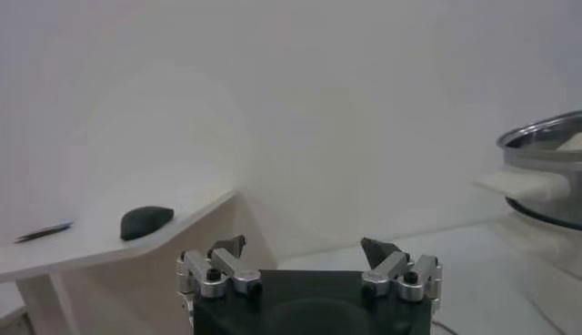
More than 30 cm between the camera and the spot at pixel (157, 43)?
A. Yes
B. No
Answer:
A.
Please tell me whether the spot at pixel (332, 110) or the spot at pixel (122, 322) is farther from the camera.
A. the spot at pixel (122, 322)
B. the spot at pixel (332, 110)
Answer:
A.
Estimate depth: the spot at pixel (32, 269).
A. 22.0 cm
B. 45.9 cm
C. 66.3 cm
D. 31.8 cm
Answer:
B.
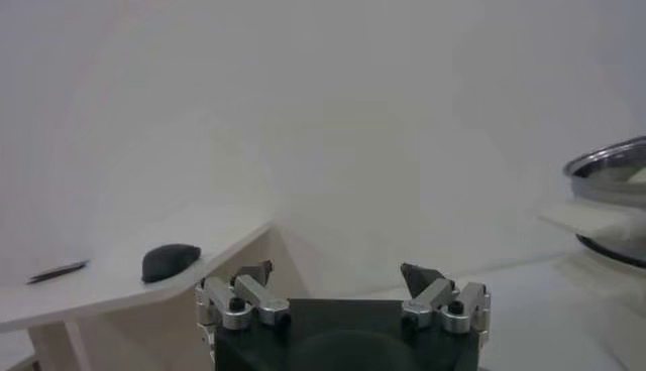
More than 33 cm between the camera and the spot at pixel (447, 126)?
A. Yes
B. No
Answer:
A.
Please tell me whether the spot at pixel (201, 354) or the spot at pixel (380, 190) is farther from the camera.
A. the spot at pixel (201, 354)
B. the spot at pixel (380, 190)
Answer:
A.
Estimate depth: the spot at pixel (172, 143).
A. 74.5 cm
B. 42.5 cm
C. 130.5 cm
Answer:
A.
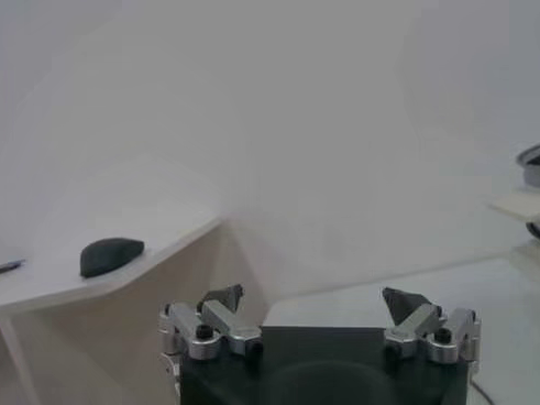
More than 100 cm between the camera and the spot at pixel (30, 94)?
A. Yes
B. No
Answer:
B.
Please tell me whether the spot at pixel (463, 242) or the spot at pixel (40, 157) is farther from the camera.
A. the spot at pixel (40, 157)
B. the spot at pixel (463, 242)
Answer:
A.
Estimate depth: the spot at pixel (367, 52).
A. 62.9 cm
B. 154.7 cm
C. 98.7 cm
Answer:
A.
